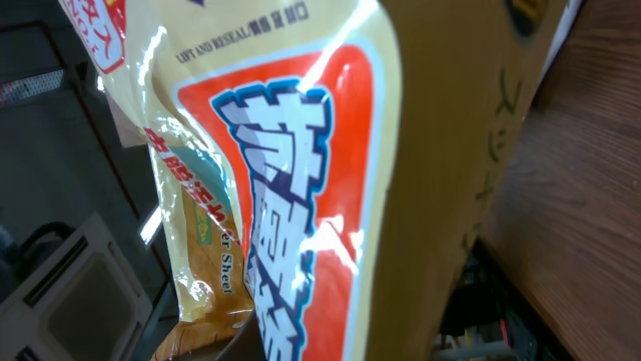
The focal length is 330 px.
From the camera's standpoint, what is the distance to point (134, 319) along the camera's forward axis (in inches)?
82.50

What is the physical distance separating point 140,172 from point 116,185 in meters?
0.241

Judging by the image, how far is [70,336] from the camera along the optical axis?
5.470 feet

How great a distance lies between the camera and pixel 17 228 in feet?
9.401

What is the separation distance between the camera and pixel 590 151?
31.8 centimetres

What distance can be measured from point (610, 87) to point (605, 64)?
0.071ft

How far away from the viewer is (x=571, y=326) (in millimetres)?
383

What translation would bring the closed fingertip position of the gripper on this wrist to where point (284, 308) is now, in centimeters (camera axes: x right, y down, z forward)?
(-0.6, -0.9, -3.0)

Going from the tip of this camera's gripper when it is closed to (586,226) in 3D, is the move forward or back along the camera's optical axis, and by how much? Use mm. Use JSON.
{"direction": "forward", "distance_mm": 242}

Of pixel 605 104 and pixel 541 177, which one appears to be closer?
pixel 605 104

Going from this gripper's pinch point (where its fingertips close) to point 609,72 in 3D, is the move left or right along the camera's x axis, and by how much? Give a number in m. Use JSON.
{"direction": "right", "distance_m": 0.259}

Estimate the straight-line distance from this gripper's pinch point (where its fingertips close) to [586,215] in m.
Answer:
0.369

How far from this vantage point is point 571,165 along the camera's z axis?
34.6 centimetres

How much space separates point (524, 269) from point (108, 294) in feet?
7.492

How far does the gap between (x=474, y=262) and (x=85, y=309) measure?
209.5 cm

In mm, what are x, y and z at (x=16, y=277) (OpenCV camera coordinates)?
(-1625, 529, 1739)

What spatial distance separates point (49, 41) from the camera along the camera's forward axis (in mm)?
2684

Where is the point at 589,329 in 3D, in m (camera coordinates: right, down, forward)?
(0.300, 0.166, 0.356)

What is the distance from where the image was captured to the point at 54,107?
2.816 metres

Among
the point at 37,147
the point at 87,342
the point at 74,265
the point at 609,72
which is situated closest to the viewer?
the point at 609,72

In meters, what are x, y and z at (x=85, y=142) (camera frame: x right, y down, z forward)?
(-2.133, -0.332, 2.960)

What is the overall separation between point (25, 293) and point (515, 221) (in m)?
2.086

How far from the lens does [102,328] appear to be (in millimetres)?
1855

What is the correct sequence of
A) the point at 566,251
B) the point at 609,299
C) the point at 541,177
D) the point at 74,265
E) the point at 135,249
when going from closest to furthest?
the point at 609,299 < the point at 566,251 < the point at 541,177 < the point at 74,265 < the point at 135,249

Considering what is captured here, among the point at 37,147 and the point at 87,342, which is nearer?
the point at 87,342

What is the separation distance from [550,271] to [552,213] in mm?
78
